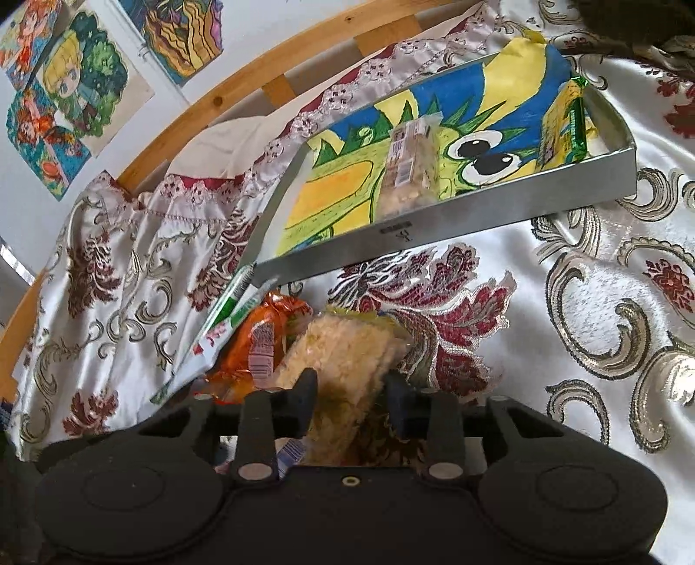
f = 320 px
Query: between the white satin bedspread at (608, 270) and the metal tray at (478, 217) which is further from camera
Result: The metal tray
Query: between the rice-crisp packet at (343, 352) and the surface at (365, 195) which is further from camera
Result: The surface at (365, 195)
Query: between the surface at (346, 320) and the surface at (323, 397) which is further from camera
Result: The surface at (346, 320)
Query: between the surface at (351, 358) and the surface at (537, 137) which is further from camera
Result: The surface at (537, 137)
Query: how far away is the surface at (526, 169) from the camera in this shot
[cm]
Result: 19.9 centimetres
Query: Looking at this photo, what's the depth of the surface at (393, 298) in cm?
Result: 19.9 centimetres
